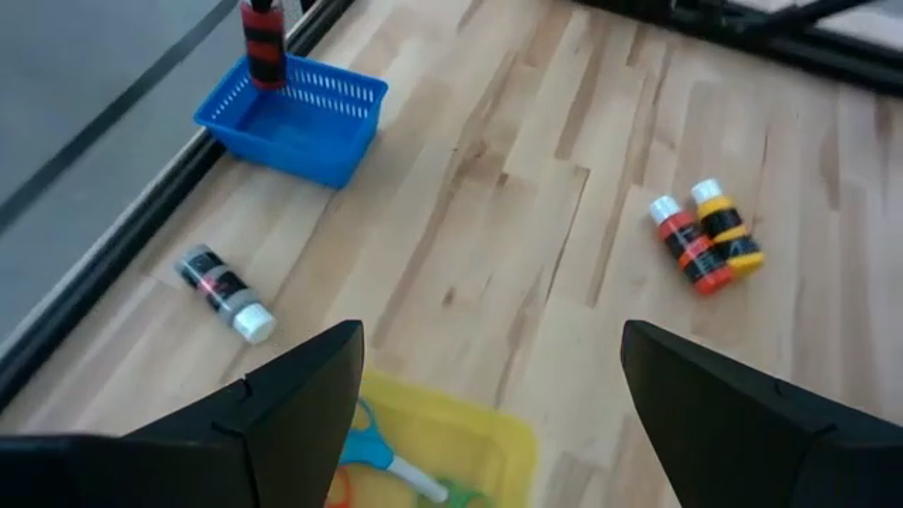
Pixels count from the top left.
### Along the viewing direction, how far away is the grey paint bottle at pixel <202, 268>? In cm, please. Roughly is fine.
Depth: 38 cm.

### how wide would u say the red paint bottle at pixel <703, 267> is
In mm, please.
roughly 33 mm

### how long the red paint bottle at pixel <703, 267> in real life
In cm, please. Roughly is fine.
Somewhere around 10 cm.

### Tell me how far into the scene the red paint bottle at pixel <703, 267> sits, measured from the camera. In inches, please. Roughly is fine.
It's roughly 16 in from the lens.

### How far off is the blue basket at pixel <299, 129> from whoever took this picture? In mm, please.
Roughly 490 mm from the viewpoint.

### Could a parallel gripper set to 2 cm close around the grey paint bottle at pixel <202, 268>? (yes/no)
no

